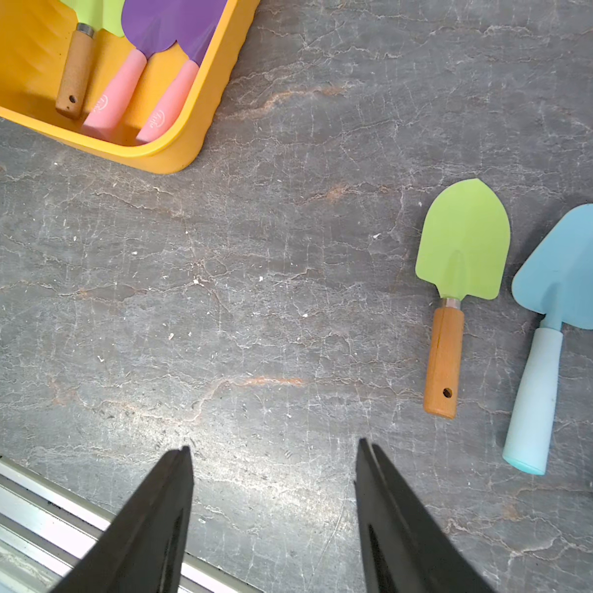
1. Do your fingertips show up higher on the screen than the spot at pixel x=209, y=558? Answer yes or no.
Yes.
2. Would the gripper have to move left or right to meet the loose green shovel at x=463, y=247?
right
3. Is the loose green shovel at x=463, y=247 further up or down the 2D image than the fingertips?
Up.
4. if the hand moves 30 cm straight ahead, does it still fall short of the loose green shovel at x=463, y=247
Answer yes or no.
No.
